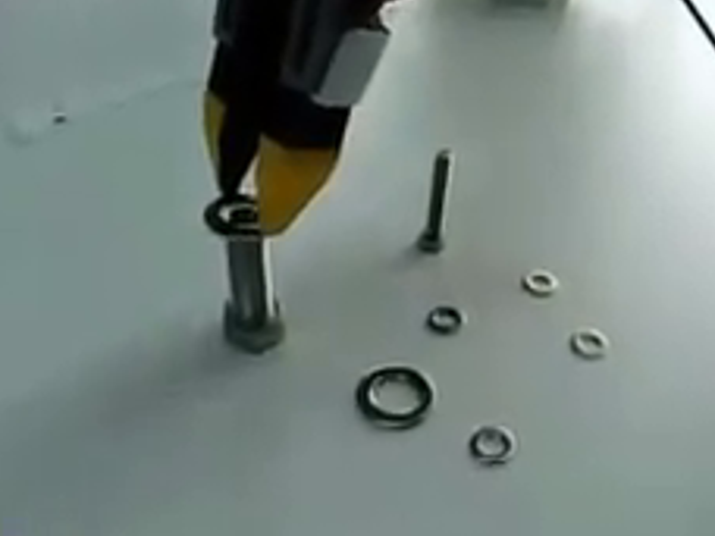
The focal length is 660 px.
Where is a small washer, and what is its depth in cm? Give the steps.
Pixel: (384, 377)
Opposite edges: (361, 379), (428, 413)
Size in pixels = sqrt((428 - 361)^2 + (413 - 379)^2) = 75 px
Physical size: about 3.4 cm
Distance from the camera = focal length * physical size / size in pixels = 660 * 3.4 / 75 = 29.9 cm
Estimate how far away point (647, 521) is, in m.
0.24
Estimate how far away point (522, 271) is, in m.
0.37
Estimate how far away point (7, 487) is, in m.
0.23
